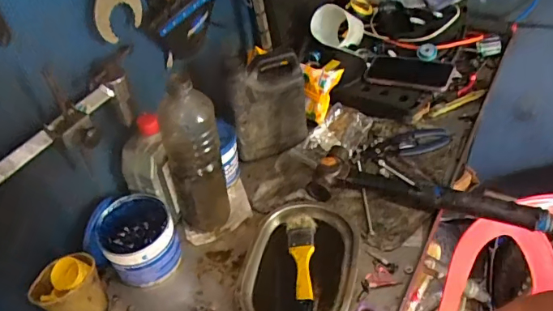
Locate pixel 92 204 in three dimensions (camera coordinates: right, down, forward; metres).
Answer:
(-0.266, 0.071, 0.674)

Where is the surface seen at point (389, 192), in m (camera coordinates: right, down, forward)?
(0.177, 0.058, 0.732)

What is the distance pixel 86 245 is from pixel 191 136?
0.23 m

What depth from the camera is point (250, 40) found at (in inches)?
36.55

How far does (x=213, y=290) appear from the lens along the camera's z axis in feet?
2.22

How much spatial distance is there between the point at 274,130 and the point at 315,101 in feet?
0.38

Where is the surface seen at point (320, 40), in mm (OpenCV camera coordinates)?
(90, -234, 949)

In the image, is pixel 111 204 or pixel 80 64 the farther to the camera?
pixel 111 204

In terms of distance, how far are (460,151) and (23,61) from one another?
65.8 centimetres

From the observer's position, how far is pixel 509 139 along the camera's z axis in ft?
3.65

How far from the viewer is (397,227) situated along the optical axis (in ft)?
2.31

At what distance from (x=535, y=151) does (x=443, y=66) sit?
38.7 centimetres

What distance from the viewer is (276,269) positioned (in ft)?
2.63

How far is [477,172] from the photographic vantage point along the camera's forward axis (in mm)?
1194

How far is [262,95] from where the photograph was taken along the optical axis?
74.8 cm

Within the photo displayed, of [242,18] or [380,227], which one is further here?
[242,18]

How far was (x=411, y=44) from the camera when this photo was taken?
0.93 meters

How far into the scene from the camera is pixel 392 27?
3.440 ft

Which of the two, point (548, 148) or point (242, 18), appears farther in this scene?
point (548, 148)

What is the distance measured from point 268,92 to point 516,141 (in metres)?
0.69

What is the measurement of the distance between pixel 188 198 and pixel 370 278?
286 millimetres

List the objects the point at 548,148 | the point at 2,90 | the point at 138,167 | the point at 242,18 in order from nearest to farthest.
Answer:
the point at 2,90
the point at 138,167
the point at 242,18
the point at 548,148

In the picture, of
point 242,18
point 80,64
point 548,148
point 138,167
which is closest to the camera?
point 80,64
